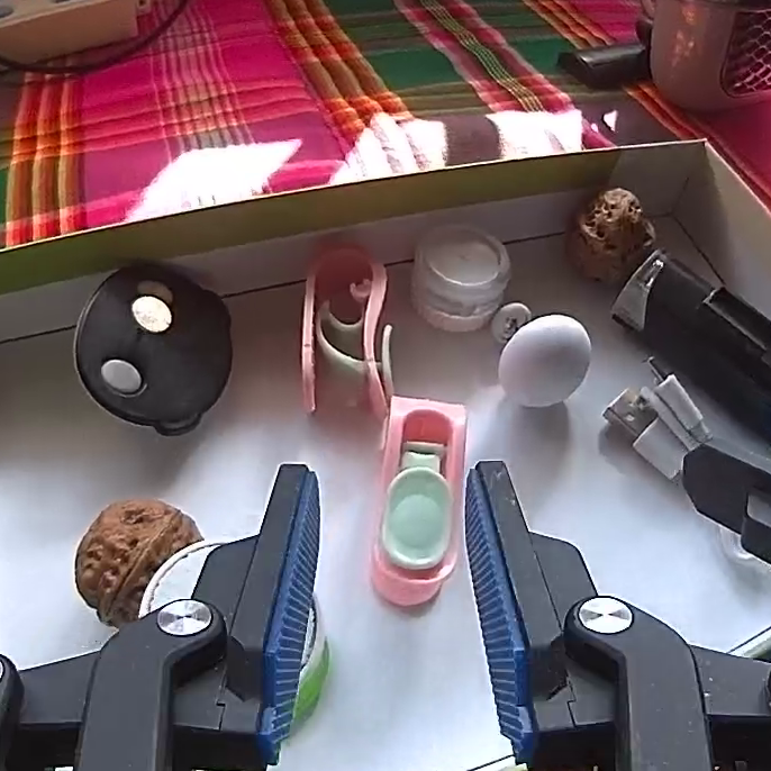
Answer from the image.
Question: Which side edge of the image, right or left, would the white ball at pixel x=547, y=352 reach if pushed sideways along the longest route out?
a) left b) right
Answer: a

Question: To drag the white ball away from the centre of the photo, which way should it be pulled, left or right?
a) left b) right
Answer: b

